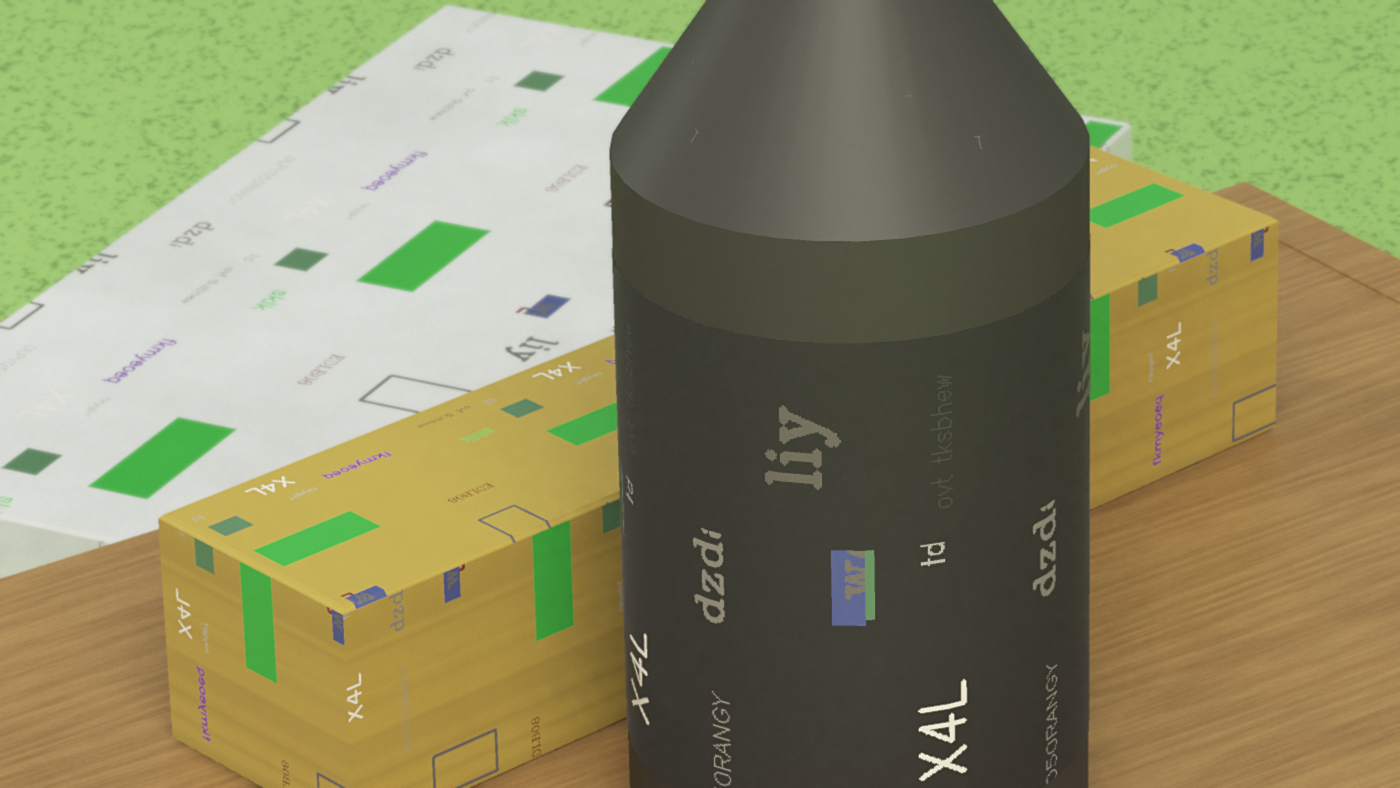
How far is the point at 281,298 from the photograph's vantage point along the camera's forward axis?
4.720ft

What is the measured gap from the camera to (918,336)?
863 millimetres

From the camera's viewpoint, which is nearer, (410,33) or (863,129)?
(863,129)

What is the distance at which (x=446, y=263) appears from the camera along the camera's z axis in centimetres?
145.4

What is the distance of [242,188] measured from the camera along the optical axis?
1.494 m

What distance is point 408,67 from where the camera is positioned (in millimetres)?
1558

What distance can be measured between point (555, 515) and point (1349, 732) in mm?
122

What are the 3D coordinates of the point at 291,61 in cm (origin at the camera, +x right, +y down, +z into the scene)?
(-10.8, -8.8, 170.5)

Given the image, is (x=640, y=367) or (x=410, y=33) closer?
(x=640, y=367)

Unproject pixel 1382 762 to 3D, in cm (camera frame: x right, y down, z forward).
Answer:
(10.0, 5.4, 94.0)

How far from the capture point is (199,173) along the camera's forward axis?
1639mm

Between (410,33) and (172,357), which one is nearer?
(172,357)

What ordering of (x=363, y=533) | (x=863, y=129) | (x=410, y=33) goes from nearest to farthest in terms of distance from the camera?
(x=863, y=129)
(x=363, y=533)
(x=410, y=33)

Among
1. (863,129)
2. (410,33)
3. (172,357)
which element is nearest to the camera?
(863,129)

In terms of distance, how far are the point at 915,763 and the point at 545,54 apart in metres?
0.689

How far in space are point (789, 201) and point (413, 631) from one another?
0.333ft

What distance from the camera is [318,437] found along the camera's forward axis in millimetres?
1374

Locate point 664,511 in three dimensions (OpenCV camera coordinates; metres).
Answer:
(-0.005, 0.016, 0.888)

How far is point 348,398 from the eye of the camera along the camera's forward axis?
1391 mm

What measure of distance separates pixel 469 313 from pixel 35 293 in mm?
184

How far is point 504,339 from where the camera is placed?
141.6cm

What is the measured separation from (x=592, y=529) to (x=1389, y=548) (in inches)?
5.45

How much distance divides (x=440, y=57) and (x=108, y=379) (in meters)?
0.191
